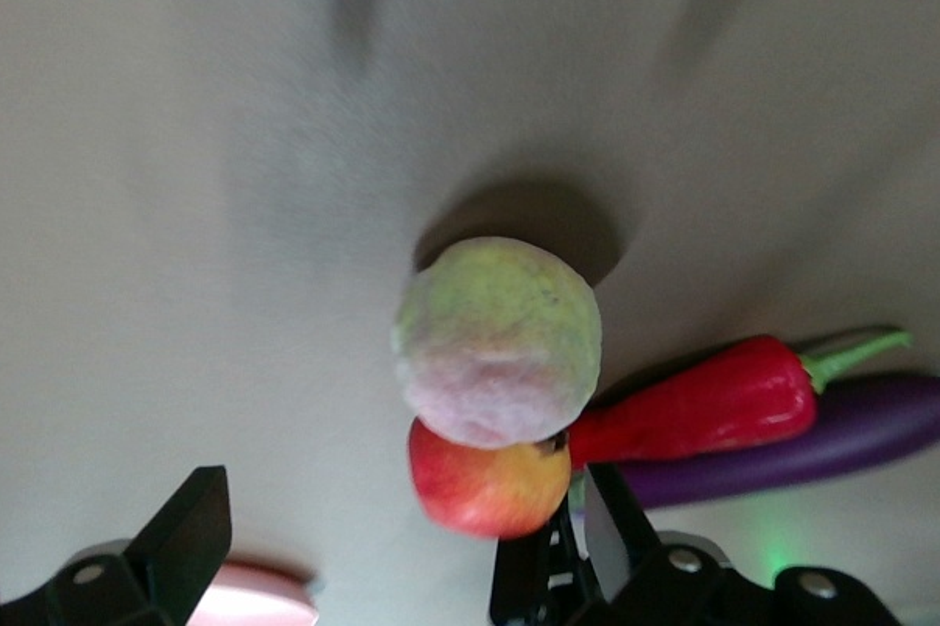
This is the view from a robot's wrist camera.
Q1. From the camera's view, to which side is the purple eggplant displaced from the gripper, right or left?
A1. Right

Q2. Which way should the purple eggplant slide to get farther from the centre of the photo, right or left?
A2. Right

